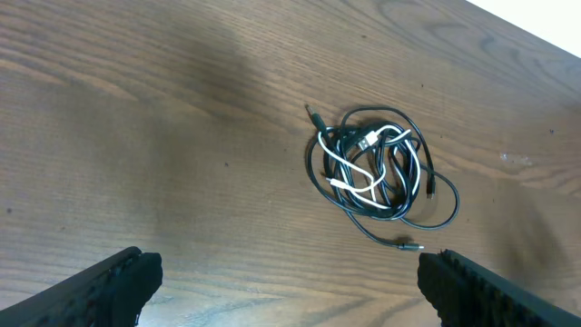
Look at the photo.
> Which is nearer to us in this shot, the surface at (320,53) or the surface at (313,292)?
The surface at (313,292)
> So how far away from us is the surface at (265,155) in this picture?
Approximately 33.2 cm
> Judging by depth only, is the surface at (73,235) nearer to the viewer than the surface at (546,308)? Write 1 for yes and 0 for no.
0
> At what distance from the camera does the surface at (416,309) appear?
Approximately 36.4 cm
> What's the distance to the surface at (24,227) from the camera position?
Approximately 23.7 cm
